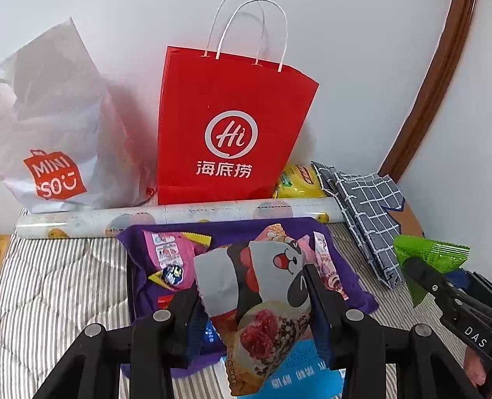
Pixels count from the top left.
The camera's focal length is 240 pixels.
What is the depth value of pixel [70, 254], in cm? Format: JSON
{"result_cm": 29}
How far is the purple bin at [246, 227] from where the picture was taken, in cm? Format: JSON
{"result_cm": 40}
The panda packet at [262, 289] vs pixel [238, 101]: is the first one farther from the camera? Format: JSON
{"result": false}
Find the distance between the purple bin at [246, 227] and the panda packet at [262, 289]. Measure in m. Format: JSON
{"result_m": 0.32}
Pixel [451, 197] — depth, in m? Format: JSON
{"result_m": 0.49}
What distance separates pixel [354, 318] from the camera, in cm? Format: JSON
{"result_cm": 7}
